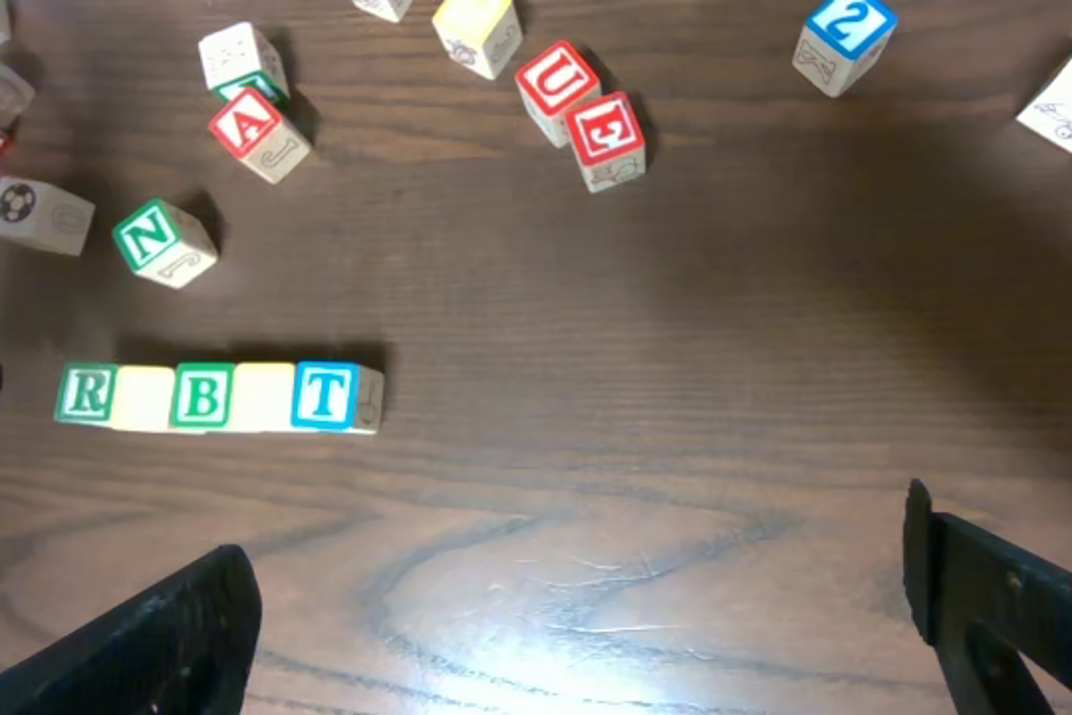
- Compared to 76 millimeters, is the cube at (163, 239) wider? Yes or no?
- No.
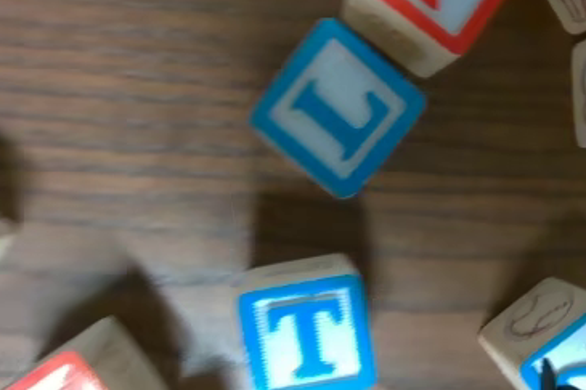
- Compared to 50 millimeters, is the block at (341, 105) wider? Yes or no?
- No.
